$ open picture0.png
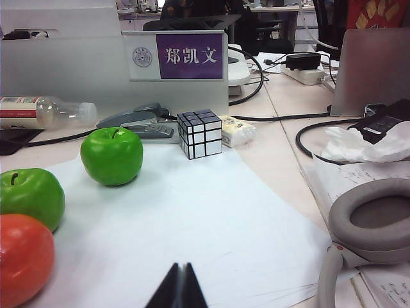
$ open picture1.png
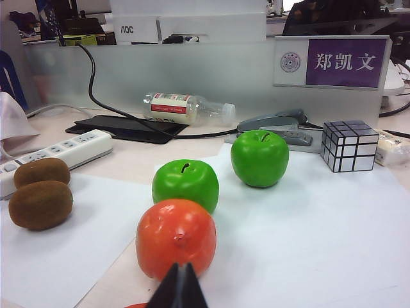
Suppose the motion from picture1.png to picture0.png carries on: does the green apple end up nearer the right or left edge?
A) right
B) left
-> B
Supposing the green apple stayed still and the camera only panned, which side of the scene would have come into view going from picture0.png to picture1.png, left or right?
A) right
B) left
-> B
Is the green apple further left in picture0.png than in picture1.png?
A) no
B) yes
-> B
